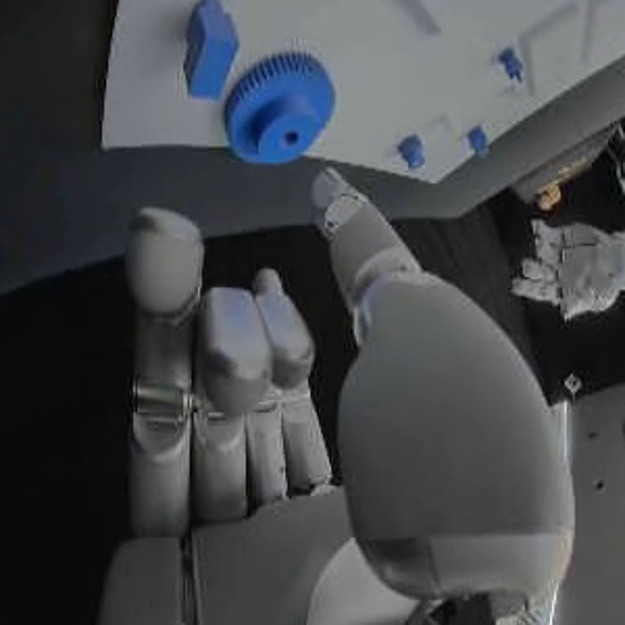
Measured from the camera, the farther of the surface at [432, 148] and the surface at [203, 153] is the surface at [432, 148].
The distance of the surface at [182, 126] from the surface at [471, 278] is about 167 cm.
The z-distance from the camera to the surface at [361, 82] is 15 cm.
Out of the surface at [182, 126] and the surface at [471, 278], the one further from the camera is the surface at [471, 278].
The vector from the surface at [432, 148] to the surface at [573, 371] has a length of 309 cm.
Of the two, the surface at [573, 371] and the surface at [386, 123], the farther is the surface at [573, 371].
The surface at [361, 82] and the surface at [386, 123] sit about 6 cm from each other.
